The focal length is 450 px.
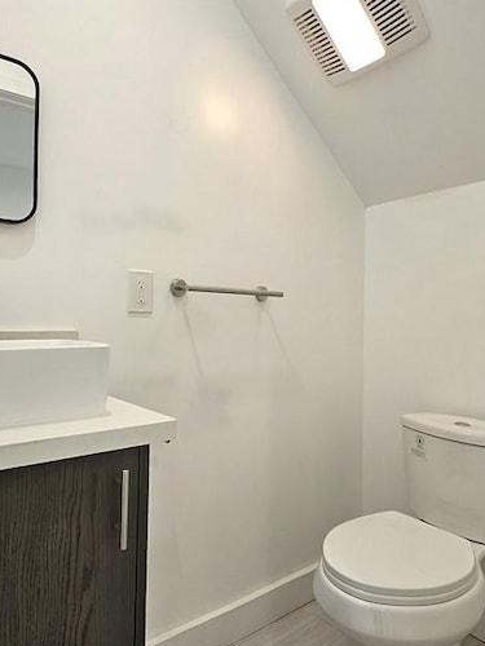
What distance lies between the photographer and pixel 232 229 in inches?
58.4

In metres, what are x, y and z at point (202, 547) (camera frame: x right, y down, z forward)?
(-0.14, 0.71, 1.41)

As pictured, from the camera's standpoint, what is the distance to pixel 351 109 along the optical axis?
1.64m

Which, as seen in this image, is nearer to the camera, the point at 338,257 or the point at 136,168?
the point at 136,168

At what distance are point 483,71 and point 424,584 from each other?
1.39 m

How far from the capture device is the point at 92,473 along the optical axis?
686 mm

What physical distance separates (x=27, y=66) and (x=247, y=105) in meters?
0.74

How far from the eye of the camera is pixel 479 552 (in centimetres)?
141

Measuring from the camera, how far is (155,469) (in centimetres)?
129

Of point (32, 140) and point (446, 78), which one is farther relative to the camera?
point (446, 78)

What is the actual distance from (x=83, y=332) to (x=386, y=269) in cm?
128

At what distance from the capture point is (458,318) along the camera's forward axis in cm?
170

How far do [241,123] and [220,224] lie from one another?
0.36 meters

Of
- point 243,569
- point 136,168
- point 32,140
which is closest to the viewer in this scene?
point 32,140

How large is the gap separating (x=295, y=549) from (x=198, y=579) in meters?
0.46

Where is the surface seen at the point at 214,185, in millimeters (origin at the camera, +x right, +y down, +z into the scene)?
(-102, -441, 1432)

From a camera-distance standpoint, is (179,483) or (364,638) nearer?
(364,638)

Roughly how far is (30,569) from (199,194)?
3.61ft

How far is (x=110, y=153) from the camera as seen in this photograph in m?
1.19

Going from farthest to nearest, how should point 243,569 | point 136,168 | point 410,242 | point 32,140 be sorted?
1. point 410,242
2. point 243,569
3. point 136,168
4. point 32,140

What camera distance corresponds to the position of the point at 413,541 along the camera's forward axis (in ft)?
4.20

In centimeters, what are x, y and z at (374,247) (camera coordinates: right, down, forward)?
(53, -32, 195)

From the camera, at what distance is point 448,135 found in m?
1.58
